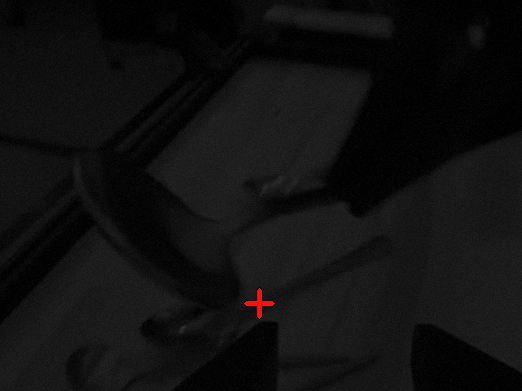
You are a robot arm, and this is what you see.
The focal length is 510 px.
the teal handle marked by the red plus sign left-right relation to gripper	left
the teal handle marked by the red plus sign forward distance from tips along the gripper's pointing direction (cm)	24.1
